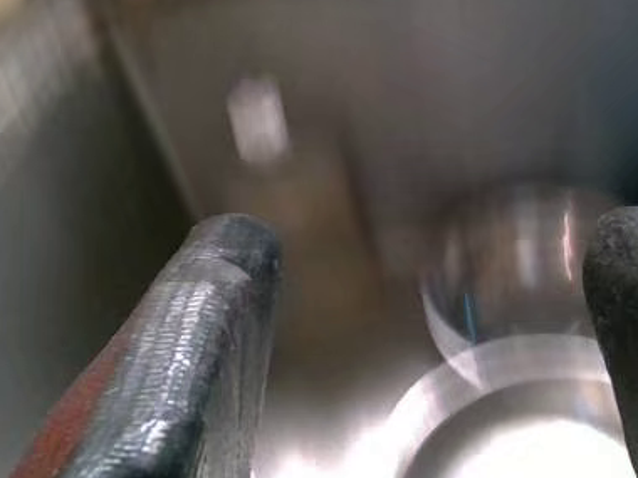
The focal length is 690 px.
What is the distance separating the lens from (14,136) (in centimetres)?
28.4

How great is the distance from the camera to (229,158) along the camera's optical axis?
1.372 feet

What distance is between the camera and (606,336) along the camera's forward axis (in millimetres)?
89

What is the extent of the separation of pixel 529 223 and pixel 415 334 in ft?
0.345

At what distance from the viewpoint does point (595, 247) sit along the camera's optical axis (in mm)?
92

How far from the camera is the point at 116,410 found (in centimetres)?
6.1

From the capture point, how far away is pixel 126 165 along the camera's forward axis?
371 mm

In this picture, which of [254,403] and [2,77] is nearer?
[254,403]

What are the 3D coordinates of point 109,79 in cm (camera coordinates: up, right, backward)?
(8.6, -11.1, -36.5)

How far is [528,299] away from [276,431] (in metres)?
0.169

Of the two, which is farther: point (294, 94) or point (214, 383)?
point (294, 94)

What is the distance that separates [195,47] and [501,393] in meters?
0.257

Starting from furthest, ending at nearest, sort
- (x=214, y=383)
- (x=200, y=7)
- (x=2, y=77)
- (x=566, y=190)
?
1. (x=566, y=190)
2. (x=200, y=7)
3. (x=2, y=77)
4. (x=214, y=383)

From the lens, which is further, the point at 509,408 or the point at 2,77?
the point at 509,408

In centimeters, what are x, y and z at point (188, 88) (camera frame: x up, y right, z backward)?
(8.7, -7.4, -38.8)

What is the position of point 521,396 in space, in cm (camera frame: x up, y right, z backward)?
(-8.8, 11.2, -36.5)

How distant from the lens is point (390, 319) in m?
0.442

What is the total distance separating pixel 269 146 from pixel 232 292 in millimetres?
280

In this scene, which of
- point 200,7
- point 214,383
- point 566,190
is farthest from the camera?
point 566,190

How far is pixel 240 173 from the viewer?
37.5 cm

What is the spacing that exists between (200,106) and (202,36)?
4.4cm

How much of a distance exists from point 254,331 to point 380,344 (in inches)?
14.16

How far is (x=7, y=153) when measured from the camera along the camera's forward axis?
277mm
